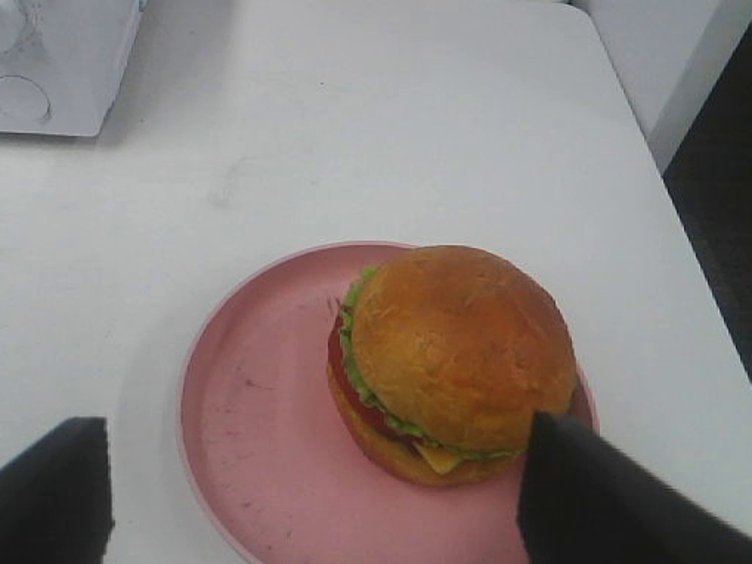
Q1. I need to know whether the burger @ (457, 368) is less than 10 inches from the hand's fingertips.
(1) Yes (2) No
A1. 1

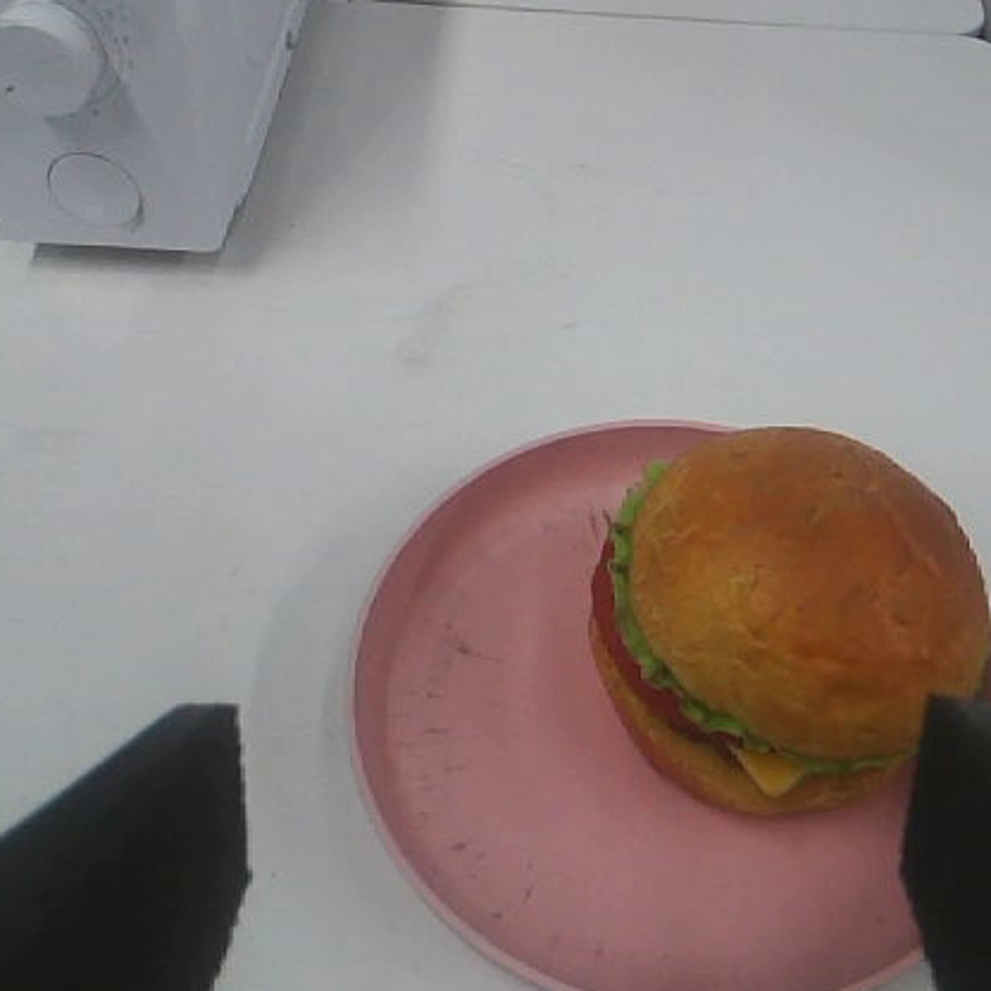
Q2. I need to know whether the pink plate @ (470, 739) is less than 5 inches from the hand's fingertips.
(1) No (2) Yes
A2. 1

